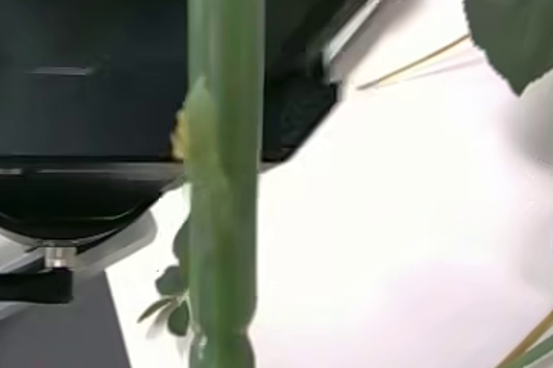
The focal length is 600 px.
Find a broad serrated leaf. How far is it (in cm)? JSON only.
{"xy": [173, 278], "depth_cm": 59.1}
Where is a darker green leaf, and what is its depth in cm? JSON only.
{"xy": [524, 17], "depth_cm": 35.8}
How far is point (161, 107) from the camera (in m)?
0.13
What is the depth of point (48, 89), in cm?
12.8
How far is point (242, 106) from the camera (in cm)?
7.8
